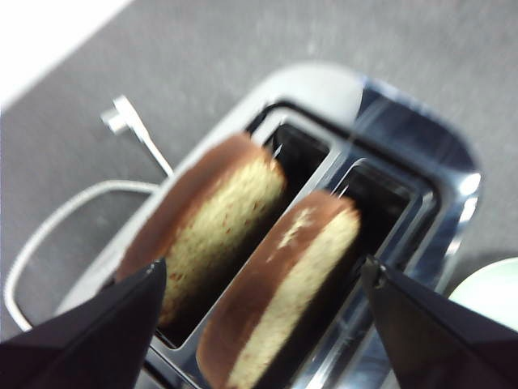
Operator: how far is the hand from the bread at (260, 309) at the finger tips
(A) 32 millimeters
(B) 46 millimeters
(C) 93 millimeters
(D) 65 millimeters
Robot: (A)
